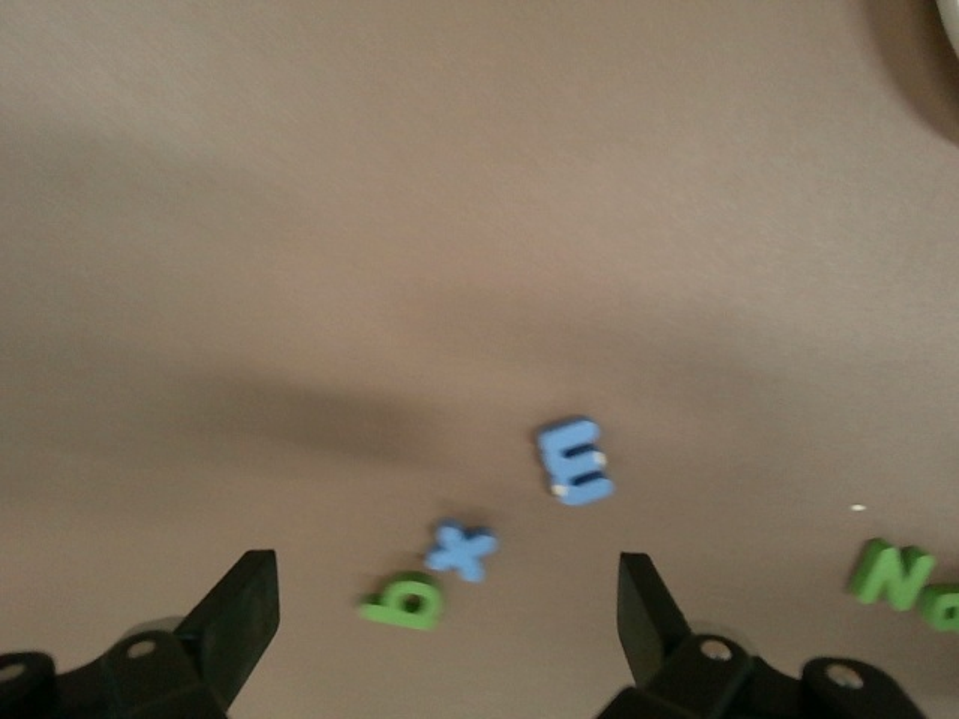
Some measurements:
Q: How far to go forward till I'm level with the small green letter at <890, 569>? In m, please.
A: About 0.111 m
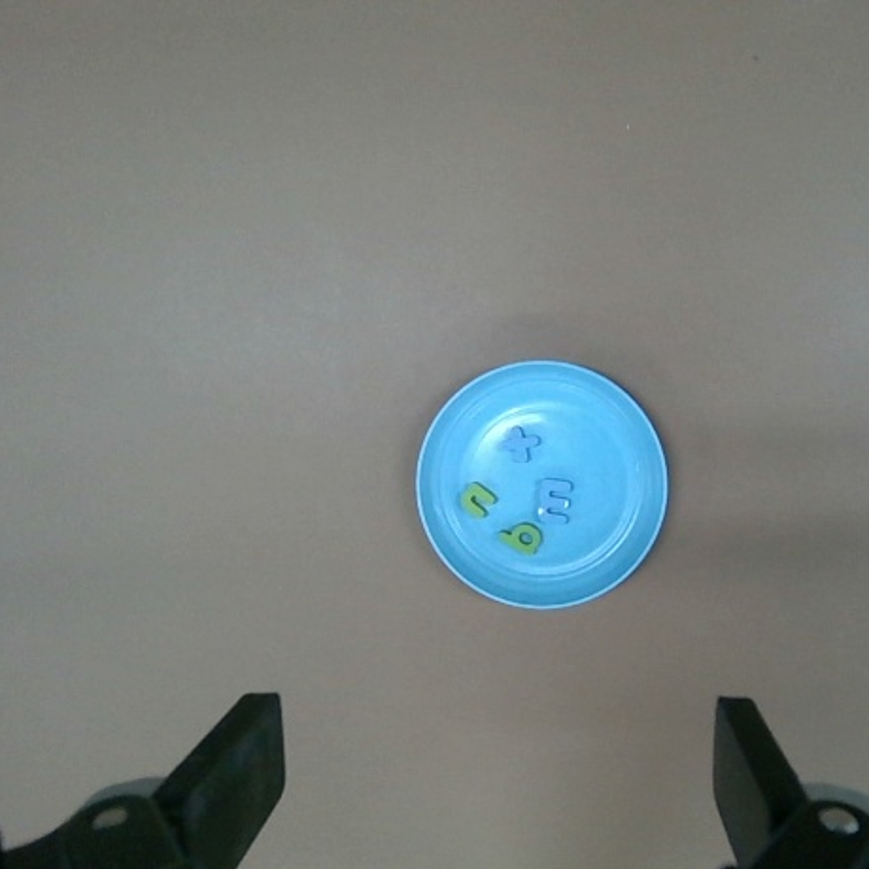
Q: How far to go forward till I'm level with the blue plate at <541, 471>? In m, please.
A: About 0.440 m
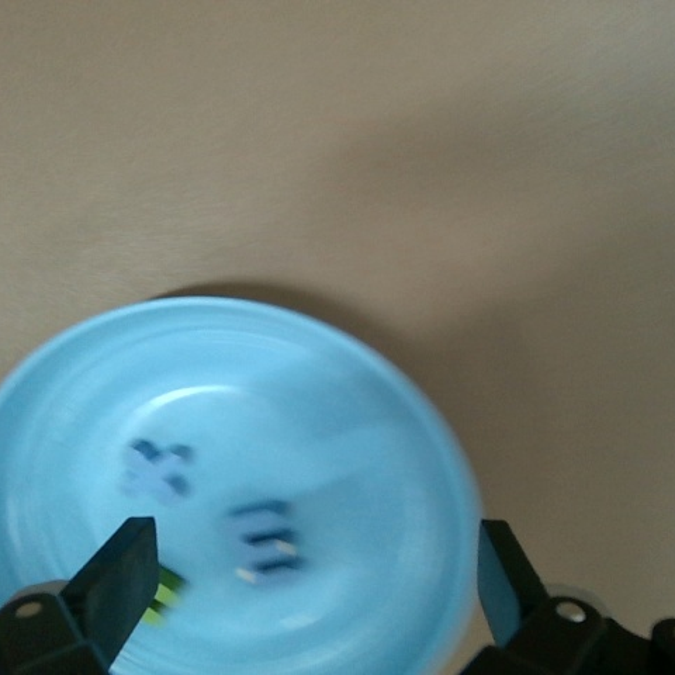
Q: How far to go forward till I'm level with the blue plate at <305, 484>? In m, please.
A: About 0.062 m
